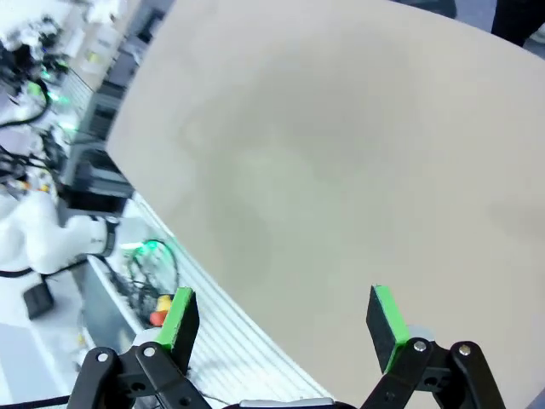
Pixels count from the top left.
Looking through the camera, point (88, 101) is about 1495 mm away.
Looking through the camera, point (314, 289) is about 451 mm away.
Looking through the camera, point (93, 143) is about 1677 mm away.
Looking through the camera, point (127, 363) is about 88 mm away.
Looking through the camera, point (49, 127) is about 1562 mm away.
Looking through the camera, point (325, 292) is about 440 mm away.
